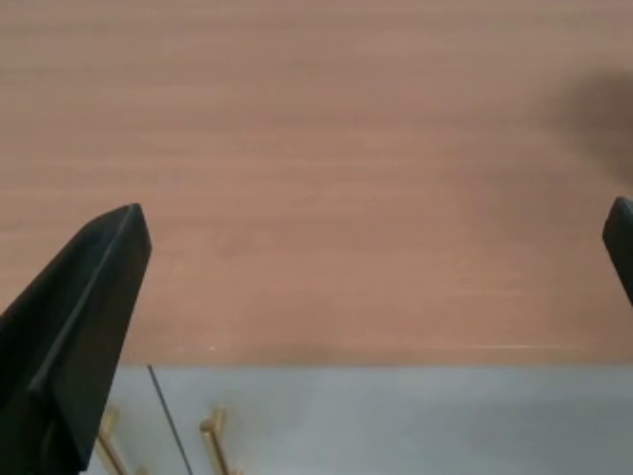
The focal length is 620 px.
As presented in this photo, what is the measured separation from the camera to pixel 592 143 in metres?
0.507

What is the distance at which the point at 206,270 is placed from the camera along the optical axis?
41.4 centimetres

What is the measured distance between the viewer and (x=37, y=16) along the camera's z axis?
0.773m

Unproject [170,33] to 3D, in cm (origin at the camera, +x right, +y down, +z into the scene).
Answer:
(-16.7, -23.4, 71.2)

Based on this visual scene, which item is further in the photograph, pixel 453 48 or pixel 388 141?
pixel 453 48

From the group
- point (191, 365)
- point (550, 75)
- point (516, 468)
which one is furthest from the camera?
point (550, 75)

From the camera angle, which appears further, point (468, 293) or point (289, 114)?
point (289, 114)

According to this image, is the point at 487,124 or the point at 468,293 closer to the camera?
the point at 468,293

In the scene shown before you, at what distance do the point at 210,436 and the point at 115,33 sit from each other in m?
0.501

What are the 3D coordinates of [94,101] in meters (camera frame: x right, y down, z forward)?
(-0.213, -0.131, 0.599)

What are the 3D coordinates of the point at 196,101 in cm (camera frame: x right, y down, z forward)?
(-11.2, -12.8, 58.7)

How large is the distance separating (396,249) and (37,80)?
0.439 m

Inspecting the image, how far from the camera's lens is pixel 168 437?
1.436 feet

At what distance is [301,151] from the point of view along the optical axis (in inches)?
20.39

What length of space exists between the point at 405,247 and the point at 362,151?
4.87 inches

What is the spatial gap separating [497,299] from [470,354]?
0.047 metres

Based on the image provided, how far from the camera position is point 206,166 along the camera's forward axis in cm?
50.7

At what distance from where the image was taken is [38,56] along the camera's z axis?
0.682 meters

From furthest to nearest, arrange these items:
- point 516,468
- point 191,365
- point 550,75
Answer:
point 550,75 > point 516,468 > point 191,365

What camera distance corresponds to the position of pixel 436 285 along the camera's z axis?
0.394 m

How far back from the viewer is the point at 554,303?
1.242 ft

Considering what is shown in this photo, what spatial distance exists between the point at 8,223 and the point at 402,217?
0.292 m

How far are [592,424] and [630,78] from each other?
35.0 cm
